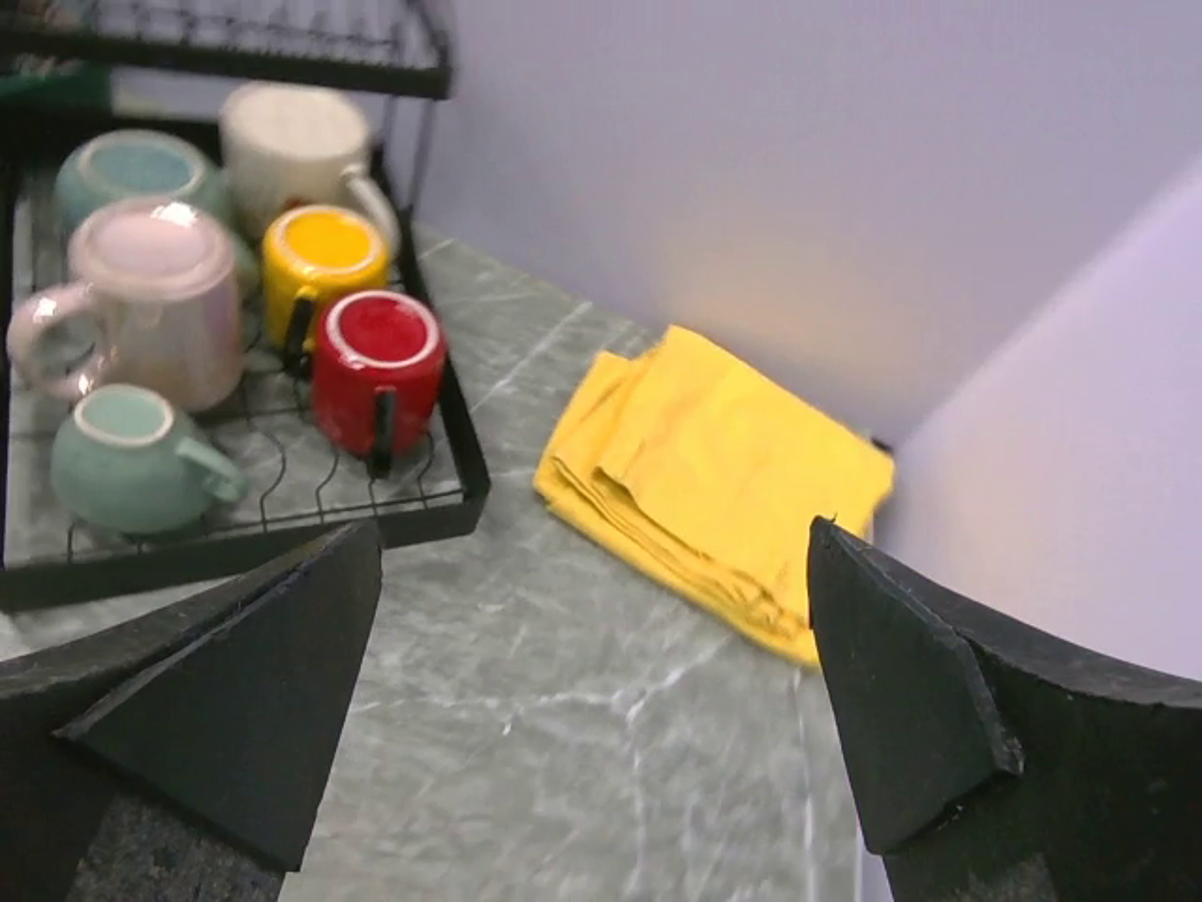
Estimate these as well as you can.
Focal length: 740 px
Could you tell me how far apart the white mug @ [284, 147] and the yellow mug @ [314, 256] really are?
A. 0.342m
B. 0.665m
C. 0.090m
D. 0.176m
C.
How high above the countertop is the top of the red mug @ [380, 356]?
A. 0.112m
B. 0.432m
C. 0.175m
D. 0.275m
A.
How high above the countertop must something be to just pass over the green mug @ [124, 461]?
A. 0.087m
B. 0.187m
A.
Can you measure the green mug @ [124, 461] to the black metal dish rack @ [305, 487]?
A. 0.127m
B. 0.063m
A.
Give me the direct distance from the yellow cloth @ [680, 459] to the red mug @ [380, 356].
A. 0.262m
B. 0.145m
A.
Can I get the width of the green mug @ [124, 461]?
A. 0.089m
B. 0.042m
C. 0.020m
A.
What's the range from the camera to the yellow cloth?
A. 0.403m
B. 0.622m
B.
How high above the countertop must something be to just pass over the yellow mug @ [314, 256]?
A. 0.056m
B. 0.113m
B.
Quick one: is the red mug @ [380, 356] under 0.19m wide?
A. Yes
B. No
A.
